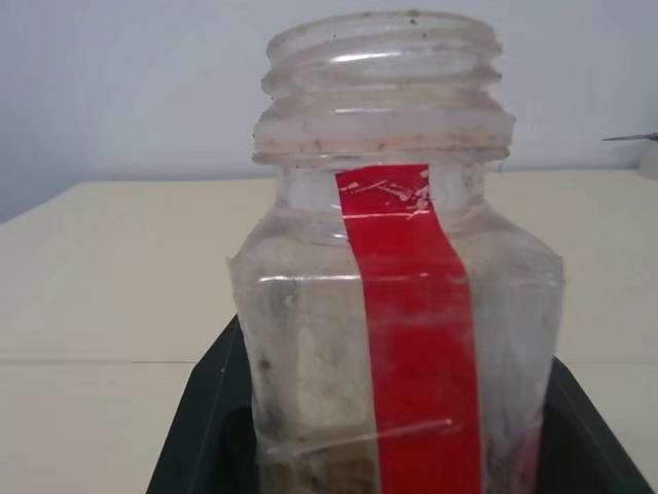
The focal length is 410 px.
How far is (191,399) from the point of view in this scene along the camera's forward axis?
64mm

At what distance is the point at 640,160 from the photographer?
0.53 metres

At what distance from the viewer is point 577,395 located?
0.226 ft

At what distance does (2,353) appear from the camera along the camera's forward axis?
0.24 m

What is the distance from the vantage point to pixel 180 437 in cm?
5.8

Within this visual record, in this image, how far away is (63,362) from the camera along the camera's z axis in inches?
9.10
